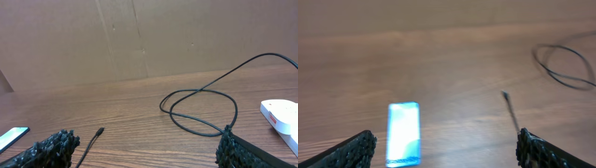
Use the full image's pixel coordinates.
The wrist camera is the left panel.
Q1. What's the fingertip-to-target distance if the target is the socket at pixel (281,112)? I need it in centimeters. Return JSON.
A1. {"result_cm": 29.8}

